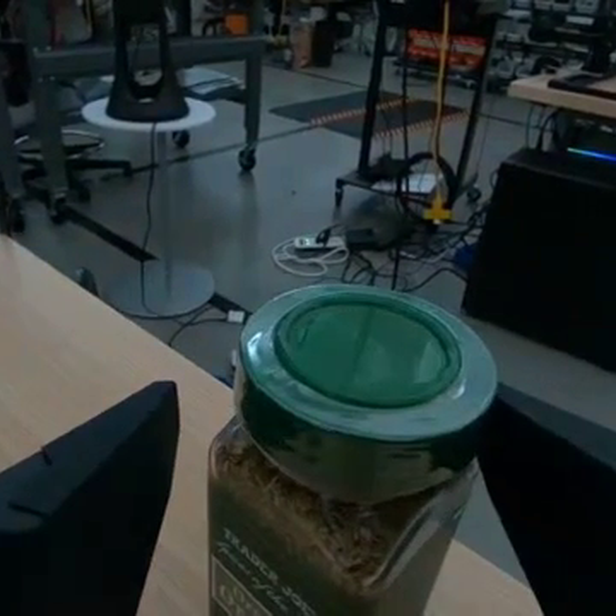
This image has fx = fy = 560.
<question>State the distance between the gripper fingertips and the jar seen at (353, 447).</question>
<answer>Something like 3.0 centimetres.</answer>
